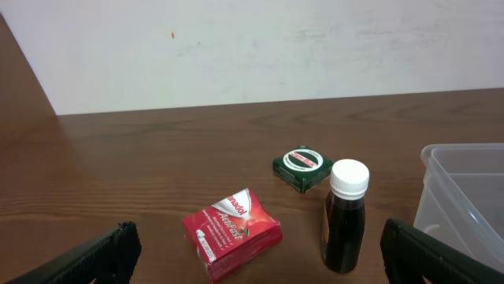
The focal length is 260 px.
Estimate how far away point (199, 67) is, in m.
0.59
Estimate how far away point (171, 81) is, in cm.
61.7
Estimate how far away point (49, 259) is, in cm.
29.5
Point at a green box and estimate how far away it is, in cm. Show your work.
Pixel: (302, 166)
Edge pixels: (285, 154), (321, 180)
Size in pixels = √((321 - 285)² + (180 - 154)²) = 44 px
True size ≈ 6.5 cm
Depth = focal length × true size / size in pixels = 260 × 6.5 / 44 = 38.4 cm
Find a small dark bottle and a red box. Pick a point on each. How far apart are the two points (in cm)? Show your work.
Small dark bottle: pixel (343, 221), depth ≈ 21.7 cm
Red box: pixel (231, 229), depth ≈ 26.2 cm
Offset in the image plane ≈ 10.2 cm
Depth offset = 26.2 - 21.7 = 4.5 cm
Total distance = √(offset in the image plane² + depth offset²) = √(10.2² + 4.5²) = 11.1 cm
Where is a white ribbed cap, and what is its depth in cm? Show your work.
Pixel: (349, 172)
Edge pixels: (349, 159), (349, 199)
Size in pixels = 199 - 159 = 40 px
True size ≈ 3.4 cm
Depth = focal length × true size / size in pixels = 260 × 3.4 / 40 = 22.1 cm
